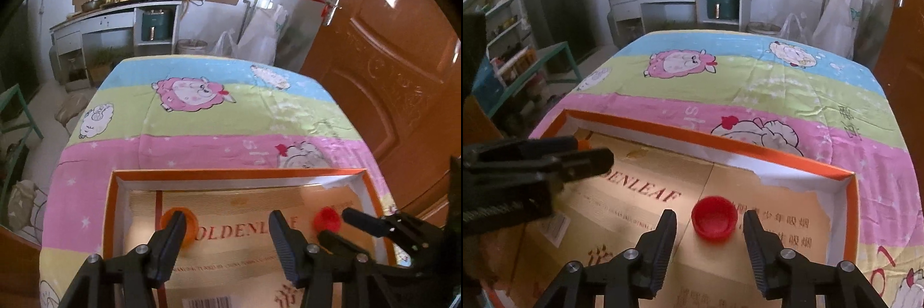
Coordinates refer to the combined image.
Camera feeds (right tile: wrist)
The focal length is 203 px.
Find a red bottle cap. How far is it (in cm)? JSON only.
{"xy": [714, 222], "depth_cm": 13.6}
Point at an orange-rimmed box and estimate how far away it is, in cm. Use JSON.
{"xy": [781, 156], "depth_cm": 13.9}
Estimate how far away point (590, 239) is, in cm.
12.7
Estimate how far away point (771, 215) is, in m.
0.140
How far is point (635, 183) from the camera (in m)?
0.160
